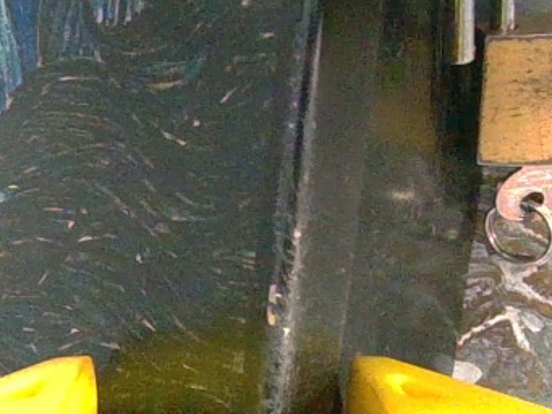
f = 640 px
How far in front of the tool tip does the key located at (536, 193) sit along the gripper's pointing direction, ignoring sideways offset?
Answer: Approx. 0.05 m
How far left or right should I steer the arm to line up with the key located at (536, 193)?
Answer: Right 0.07 m
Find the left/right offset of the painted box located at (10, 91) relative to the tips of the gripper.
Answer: Left 0.03 m
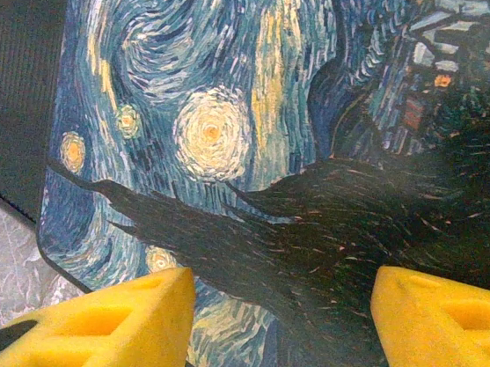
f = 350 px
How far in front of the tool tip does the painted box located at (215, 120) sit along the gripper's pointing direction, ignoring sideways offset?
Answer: Approx. 0.04 m
